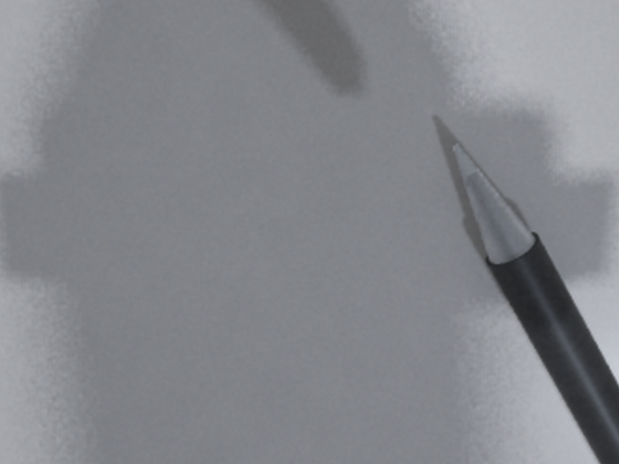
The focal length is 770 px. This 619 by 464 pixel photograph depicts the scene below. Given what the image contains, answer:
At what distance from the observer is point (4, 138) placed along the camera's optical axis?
0.175m

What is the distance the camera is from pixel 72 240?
182 millimetres

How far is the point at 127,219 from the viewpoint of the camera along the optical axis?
7.08 inches

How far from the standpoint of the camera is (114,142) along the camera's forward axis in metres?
0.174

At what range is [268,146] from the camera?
173 mm

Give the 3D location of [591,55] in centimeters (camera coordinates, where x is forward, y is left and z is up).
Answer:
(16.4, -6.2, 3.9)

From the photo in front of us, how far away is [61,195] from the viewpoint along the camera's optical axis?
178 mm

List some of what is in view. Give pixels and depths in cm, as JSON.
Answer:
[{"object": "marker", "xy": [574, 361], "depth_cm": 17.4}]

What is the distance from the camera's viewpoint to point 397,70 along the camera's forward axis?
166mm

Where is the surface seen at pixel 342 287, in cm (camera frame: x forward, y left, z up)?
(18.4, -0.8, -1.3)

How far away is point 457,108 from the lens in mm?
169
